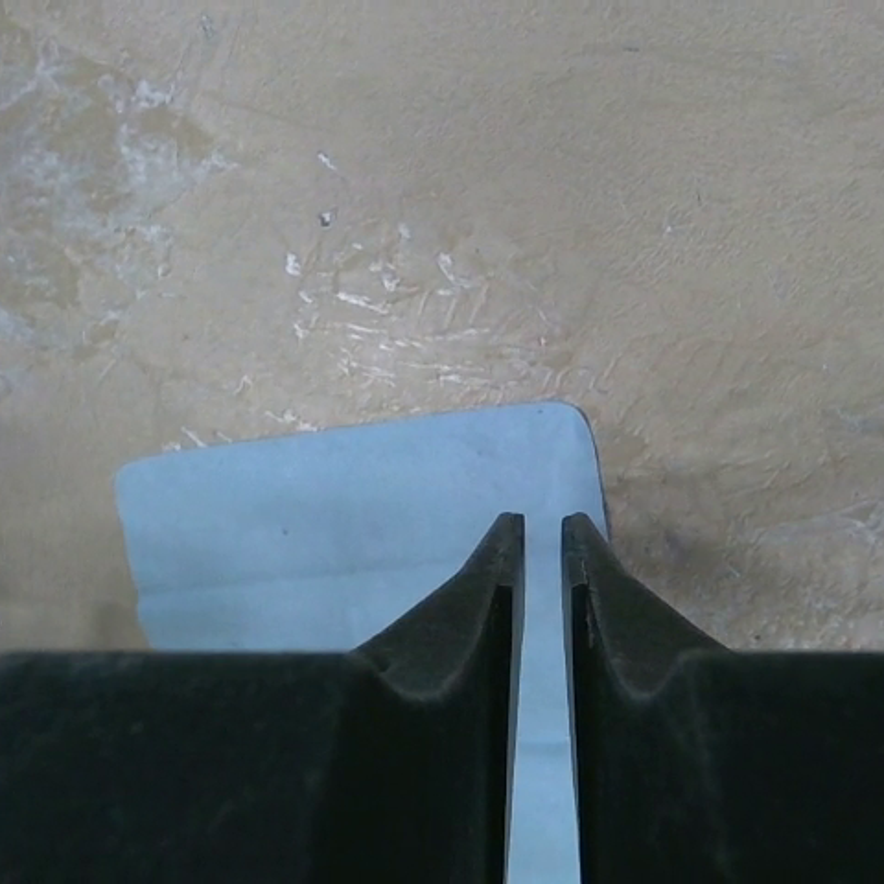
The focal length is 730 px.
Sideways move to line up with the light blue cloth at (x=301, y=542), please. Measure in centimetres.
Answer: 6.4 left
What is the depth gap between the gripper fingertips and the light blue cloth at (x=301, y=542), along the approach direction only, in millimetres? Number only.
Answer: 19
